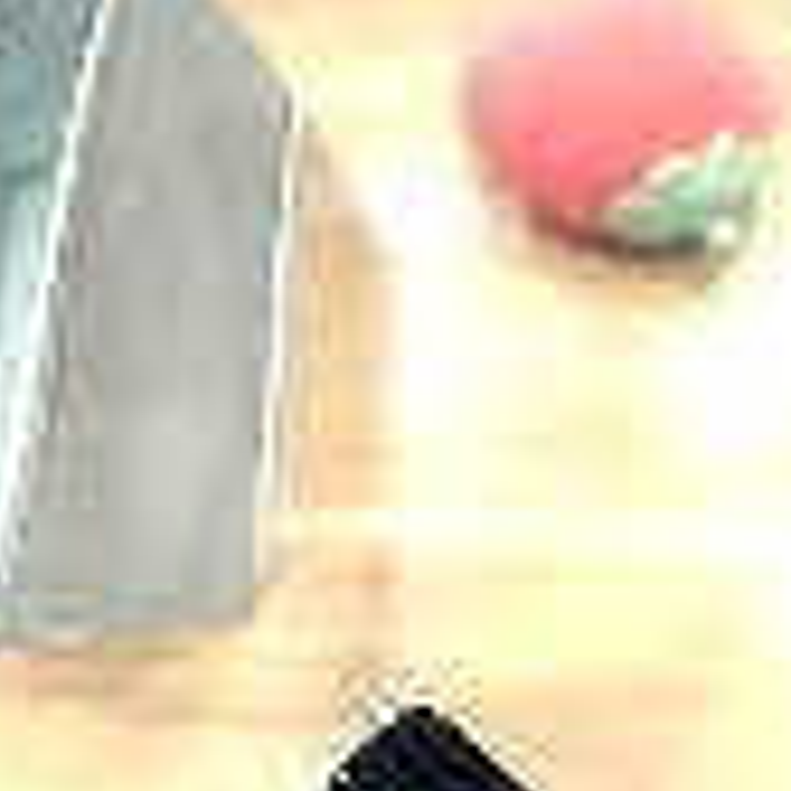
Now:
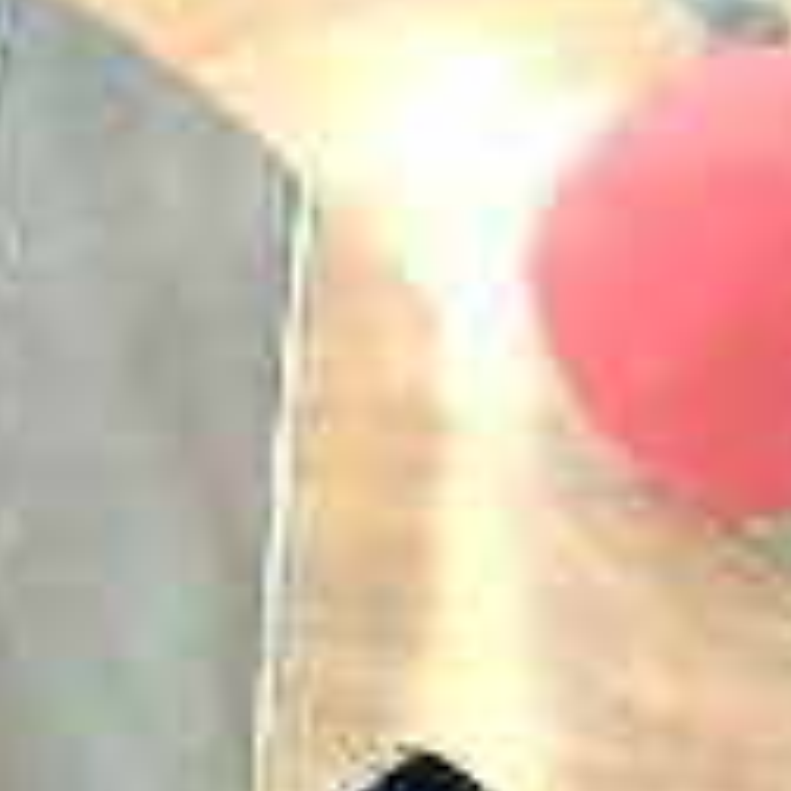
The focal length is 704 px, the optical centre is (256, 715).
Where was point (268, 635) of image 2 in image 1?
[271, 392]
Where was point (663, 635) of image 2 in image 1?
[567, 336]
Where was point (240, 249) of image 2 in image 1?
[258, 128]
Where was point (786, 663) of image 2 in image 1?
[654, 340]
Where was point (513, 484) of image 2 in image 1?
[452, 265]
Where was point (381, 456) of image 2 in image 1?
[356, 263]
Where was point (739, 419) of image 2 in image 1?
[581, 139]
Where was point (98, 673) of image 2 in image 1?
[166, 336]
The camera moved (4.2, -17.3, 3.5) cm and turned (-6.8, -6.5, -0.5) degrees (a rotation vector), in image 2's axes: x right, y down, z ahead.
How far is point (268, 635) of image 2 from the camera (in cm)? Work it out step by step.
Same point in image 1: (271, 392)
Lens distortion: too large to triangulate
Estimated depth ≈ 28.2 cm
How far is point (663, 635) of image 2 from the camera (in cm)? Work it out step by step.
Same point in image 1: (567, 336)
Lens distortion: too large to triangulate
Estimated depth ≈ 20.1 cm
